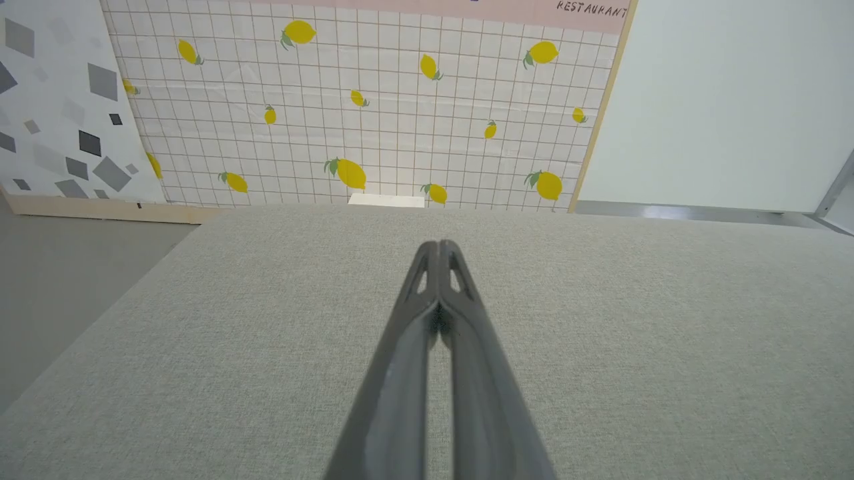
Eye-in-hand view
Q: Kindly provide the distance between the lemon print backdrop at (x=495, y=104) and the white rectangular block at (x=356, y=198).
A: ~47.3 centimeters
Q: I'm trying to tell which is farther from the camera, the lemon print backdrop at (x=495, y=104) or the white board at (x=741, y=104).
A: the white board
